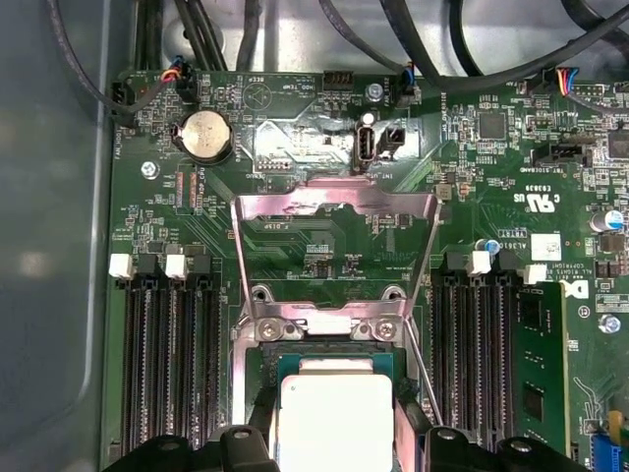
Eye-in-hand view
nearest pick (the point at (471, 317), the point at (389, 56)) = point at (471, 317)
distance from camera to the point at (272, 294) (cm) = 16.2
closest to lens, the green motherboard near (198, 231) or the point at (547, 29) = green motherboard near (198, 231)
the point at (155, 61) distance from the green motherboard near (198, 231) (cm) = 8.7
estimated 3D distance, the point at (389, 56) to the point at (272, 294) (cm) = 12.5
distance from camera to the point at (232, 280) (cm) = 16.1
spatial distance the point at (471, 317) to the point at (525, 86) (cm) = 10.5
